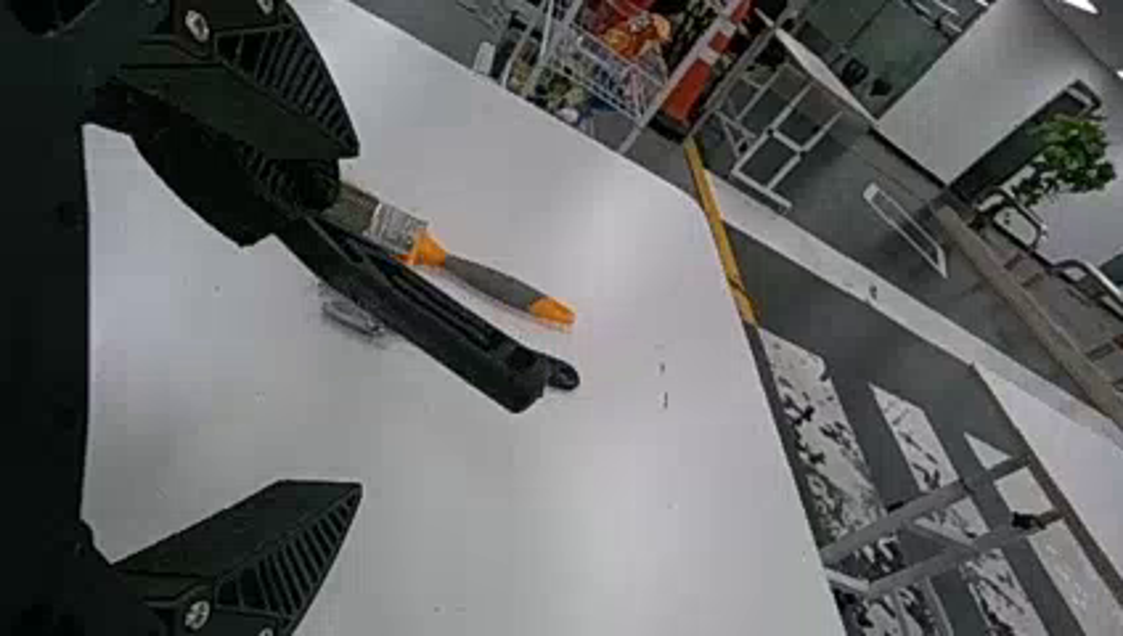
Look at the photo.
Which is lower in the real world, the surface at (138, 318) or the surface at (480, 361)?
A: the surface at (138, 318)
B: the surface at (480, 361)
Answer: A
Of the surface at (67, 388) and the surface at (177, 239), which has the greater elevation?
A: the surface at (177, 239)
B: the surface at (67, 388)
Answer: B
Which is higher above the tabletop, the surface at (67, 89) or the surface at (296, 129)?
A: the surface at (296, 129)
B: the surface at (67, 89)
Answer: B
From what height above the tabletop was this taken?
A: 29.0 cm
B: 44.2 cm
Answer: A
